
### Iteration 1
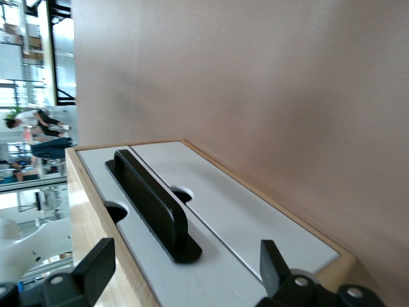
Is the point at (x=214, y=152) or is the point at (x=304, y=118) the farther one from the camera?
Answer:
Looks like the point at (x=214, y=152).
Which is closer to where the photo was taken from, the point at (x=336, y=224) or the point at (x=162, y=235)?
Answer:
The point at (x=162, y=235) is nearer.

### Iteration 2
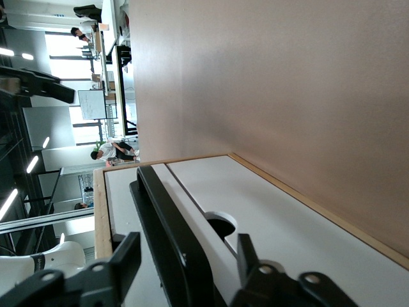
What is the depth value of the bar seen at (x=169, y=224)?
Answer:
It's 152 mm away.

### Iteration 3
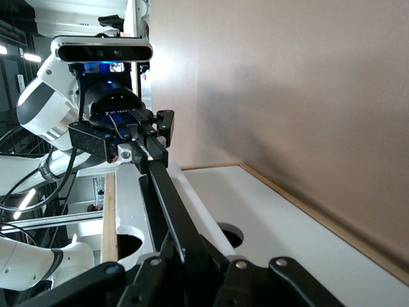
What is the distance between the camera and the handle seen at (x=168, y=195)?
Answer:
The depth is 167 mm.
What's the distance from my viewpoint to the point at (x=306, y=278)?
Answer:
About 99 mm from the camera.
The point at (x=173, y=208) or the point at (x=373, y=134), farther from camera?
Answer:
The point at (x=373, y=134) is the more distant one.
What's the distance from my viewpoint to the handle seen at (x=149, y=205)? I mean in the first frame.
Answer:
Roughly 252 mm.
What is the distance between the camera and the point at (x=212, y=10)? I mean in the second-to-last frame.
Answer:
About 400 mm from the camera.
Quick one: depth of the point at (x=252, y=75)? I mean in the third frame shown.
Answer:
Approximately 355 mm.
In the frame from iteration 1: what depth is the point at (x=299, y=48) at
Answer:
The depth is 269 mm.
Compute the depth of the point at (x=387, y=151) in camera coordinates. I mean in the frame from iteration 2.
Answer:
About 178 mm from the camera.
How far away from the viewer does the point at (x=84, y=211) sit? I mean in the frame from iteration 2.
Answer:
Somewhere near 1354 mm.
